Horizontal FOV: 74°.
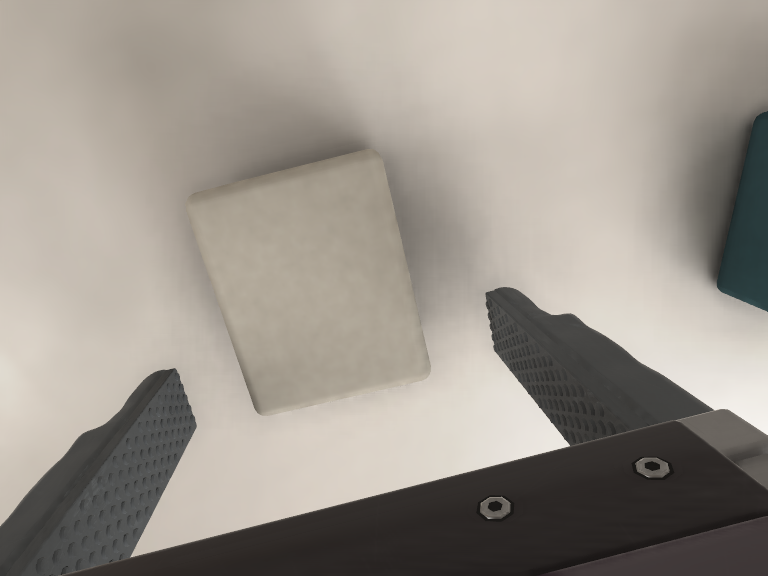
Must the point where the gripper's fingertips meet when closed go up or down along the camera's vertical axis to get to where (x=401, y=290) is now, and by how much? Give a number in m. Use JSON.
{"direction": "up", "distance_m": 0.025}

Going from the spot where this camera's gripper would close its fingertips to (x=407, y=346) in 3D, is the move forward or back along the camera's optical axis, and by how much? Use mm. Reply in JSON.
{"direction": "back", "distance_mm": 22}

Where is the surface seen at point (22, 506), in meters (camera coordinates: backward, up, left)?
(-0.112, -0.048, 0.079)

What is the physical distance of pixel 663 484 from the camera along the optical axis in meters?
0.062

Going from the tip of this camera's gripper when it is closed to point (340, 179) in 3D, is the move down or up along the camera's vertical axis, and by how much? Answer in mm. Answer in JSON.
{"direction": "up", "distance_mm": 57}

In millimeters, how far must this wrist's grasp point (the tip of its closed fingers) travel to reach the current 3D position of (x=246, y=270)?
50

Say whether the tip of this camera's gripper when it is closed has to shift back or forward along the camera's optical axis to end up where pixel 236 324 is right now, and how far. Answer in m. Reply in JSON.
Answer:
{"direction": "back", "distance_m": 0.026}

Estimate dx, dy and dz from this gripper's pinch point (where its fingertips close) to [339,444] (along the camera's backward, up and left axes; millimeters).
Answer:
(-43, -44, 4)

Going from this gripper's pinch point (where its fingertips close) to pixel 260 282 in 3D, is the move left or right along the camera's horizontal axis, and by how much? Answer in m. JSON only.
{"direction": "left", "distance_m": 0.021}

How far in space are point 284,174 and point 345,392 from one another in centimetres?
7.1

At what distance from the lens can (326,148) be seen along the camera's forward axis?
0.631ft

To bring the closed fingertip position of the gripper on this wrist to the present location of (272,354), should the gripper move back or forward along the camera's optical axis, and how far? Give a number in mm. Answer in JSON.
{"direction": "back", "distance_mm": 23}

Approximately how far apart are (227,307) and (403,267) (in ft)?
0.181

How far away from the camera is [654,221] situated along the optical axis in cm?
20.2

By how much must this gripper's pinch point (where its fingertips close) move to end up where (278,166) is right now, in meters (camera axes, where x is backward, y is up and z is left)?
(-0.011, 0.072, 0.024)

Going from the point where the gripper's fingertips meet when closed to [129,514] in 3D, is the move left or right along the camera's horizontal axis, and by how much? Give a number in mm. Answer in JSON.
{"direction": "left", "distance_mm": 48}

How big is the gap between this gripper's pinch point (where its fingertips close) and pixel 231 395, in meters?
0.064

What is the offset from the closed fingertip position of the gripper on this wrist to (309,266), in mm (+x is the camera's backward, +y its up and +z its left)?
(30, 32, 7)

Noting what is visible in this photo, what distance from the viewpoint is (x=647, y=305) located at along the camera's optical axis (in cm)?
21.2
